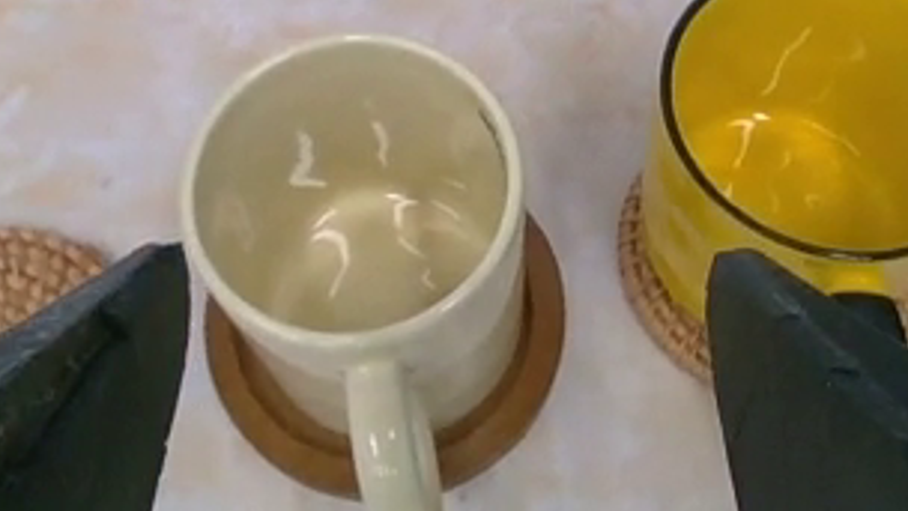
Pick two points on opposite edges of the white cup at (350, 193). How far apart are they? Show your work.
Physical size ≈ 10.8 cm
Edge pixels: (262, 66), (488, 390)
Size in pixels = √((488 − 262)² + (390 − 66)²) = 395 px
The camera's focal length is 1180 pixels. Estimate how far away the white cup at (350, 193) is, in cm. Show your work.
Distance from the camera = focal length × physical size / size in pixels = 1180 × 10.8 / 395 = 32.3 cm
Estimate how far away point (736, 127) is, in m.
0.369
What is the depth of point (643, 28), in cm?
41.3
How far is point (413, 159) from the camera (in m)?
0.331
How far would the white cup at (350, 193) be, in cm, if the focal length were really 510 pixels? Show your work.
Distance from the camera = focal length × physical size / size in pixels = 510 × 10.8 / 395 = 13.9 cm
